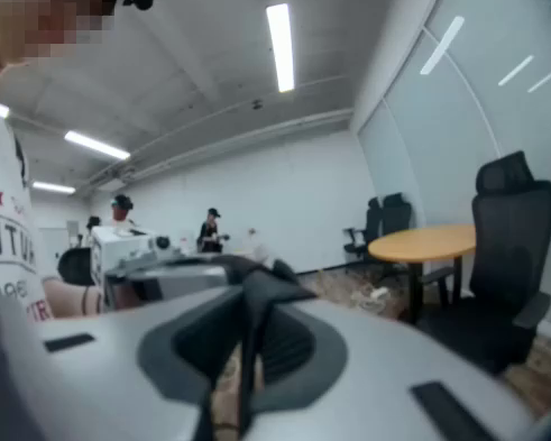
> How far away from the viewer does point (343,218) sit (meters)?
3.02 m
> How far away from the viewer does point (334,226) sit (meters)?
3.04 m
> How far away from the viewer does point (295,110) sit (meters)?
2.86 m
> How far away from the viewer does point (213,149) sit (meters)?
2.78 m
